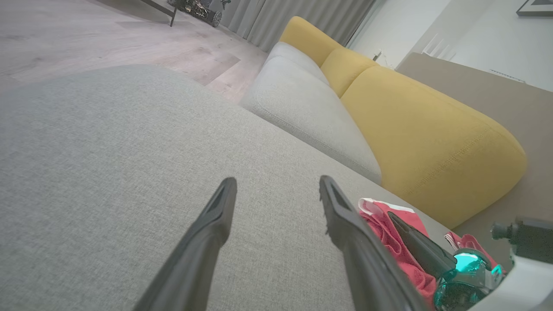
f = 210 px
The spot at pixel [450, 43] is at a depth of 157.2 centimetres.
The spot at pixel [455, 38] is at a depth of 155.2 centimetres.
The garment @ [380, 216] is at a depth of 25.2 centimetres.
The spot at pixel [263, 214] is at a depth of 24.9 centimetres.
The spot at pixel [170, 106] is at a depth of 32.1 centimetres.
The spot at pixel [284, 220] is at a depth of 25.8 centimetres.
